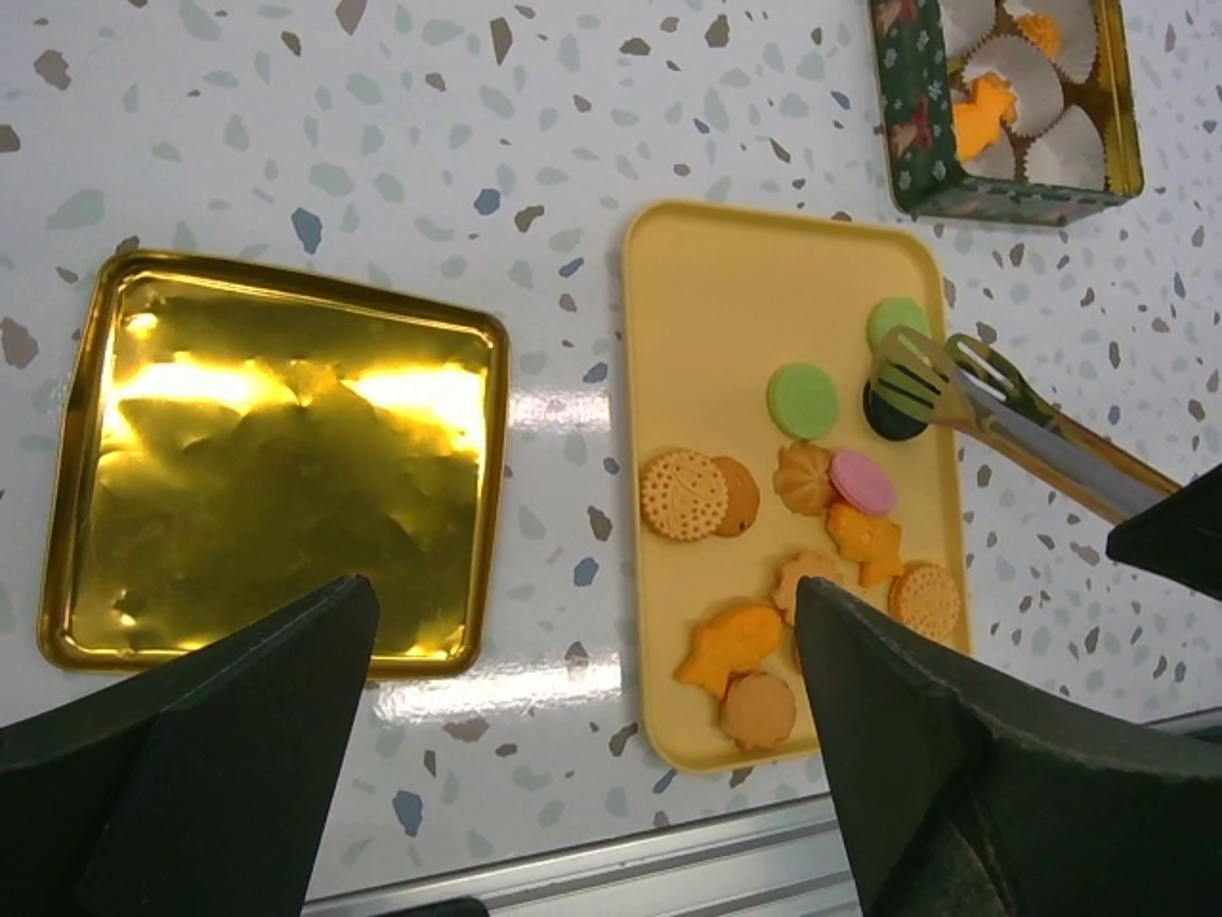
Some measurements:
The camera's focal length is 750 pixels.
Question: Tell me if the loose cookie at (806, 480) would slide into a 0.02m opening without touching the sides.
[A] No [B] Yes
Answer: A

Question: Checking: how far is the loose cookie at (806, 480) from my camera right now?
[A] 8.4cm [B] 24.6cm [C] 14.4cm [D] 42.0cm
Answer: D

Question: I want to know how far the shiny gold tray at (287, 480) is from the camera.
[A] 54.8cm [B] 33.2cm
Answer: B

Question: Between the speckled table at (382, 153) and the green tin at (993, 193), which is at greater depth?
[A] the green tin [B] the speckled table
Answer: A

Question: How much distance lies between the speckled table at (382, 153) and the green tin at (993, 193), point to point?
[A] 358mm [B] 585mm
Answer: A

